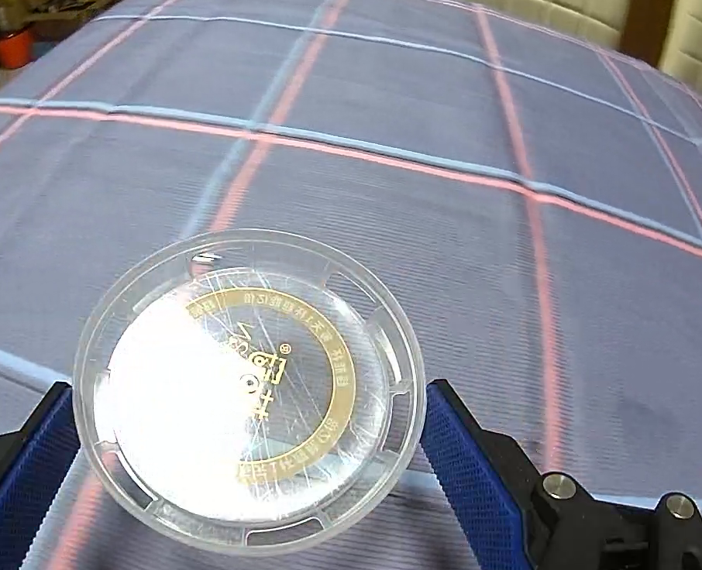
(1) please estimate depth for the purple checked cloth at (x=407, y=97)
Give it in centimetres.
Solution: 29.6 centimetres
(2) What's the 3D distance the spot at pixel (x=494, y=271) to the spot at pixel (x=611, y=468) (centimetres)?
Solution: 10.0 centimetres
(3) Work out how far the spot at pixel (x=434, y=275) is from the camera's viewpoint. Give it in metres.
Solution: 0.201 metres
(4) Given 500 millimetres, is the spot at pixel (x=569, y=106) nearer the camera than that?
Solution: yes
